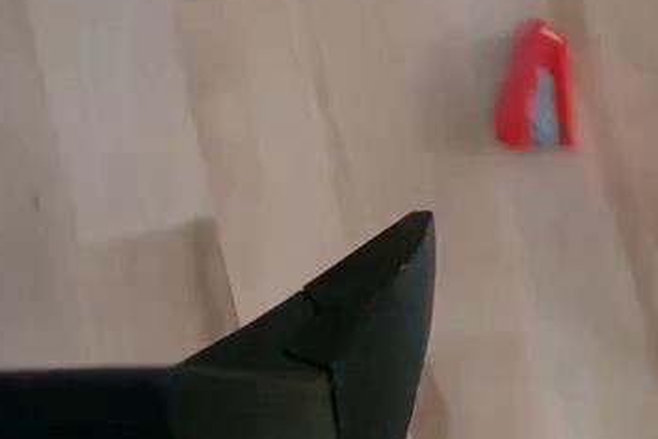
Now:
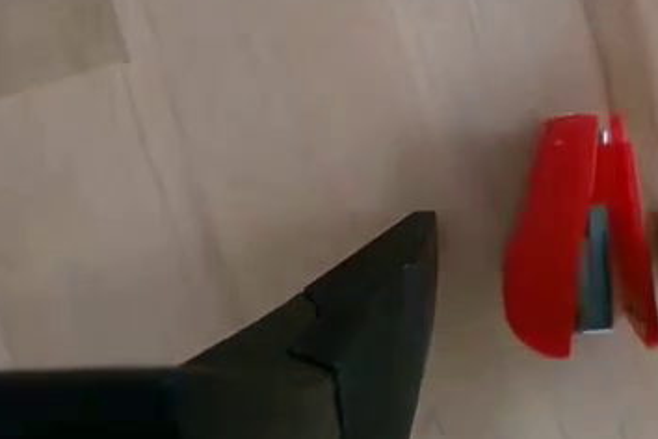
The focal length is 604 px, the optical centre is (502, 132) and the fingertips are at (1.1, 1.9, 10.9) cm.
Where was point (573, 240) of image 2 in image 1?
[532, 100]
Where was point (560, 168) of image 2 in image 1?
[527, 62]
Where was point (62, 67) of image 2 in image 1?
out of view
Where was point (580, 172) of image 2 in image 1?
[538, 63]
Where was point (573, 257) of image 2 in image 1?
[532, 108]
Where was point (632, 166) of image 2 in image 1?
[566, 55]
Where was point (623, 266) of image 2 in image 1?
[558, 106]
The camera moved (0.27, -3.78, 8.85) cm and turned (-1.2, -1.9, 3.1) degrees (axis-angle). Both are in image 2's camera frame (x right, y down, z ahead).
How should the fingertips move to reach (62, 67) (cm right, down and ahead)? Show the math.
Same point in image 1: out of view, so can't triangulate
Depth by eye ≈ 11.5 cm
Right of the camera = (x - centre x) × depth / focal length = (62 - 502) × 11.5 / 604 = -8.4 cm
Down from the camera = (y - centre y) × depth / focal length = (67 - 132) × 11.5 / 604 = -1.2 cm
From the fingertips = (right, down, depth) - fingertips = (-8.4, -1.2, 11.5) - (1.1, 1.9, 10.9) = (-9.5, -3.1, 0.6) cm
If I closed now, would that point be between the fingertips? no
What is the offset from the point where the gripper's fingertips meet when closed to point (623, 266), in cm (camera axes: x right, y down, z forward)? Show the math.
Same point in image 1: (558, 106)
Lens distortion: small
Corrected for the turn = (558, 106) rotated by (1.2, 1.9, -3.1) degrees = (576, 90)
Parallax in y = 90 - 266 = -176 px
Pixels from centre = 90 - 132 = -42 px
Depth = (focal length × move down - pixels from centre × move ahead) / parallax = (604 × (-3.78) - (-42) × 8.85) / (-176) = (-2283.12 - (-371.7)) / (-176) = -1911.42 / (-176) = 10.9 cm
Right of the camera = (x - centre x) × depth / focal length = (623 - 502) × 10.9 / 604 = 2.2 cm
Down from the camera = (y - centre y) × depth / focal length = (266 - 132) × 10.9 / 604 = 2.4 cm
From the fingertips = (right, down, depth) - fingertips = (2.2, 2.4, 10.9) - (1.1, 1.9, 10.9) = (1.1, 0.5, 0.0) cm
If I closed now, would that point be between the fingertips? yes
